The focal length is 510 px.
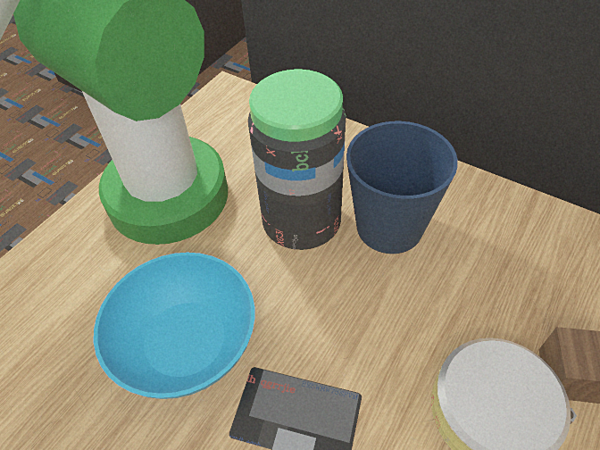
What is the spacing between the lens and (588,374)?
34.2 cm

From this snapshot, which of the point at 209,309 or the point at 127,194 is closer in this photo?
the point at 209,309

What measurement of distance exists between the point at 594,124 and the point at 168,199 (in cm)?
40.5

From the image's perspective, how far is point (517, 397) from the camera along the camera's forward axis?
13.27 inches

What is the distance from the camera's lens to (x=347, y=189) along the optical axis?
50.2cm

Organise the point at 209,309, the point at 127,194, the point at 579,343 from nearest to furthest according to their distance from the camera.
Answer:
1. the point at 579,343
2. the point at 209,309
3. the point at 127,194

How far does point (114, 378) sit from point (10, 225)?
56.58 inches

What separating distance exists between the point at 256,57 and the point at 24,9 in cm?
36.7

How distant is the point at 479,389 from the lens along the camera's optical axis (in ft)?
1.119

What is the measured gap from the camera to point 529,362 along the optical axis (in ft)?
1.153

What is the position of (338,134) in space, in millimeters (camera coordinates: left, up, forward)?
(-28, 65, 368)

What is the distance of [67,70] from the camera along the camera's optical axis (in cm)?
33.8

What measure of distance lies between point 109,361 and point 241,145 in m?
0.265

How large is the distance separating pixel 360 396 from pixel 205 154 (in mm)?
262

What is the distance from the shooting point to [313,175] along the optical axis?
381 millimetres

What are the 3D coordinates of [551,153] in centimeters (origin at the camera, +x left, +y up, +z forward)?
(-26.2, 7.5, 53.5)

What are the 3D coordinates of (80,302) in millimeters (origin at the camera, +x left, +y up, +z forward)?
(186, -65, 433)

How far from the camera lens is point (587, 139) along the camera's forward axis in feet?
1.648

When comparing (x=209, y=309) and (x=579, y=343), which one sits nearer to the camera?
(x=579, y=343)

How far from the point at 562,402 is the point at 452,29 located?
0.350 m

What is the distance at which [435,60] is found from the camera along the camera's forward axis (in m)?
0.535

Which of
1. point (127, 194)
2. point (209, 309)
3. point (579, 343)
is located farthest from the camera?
point (127, 194)
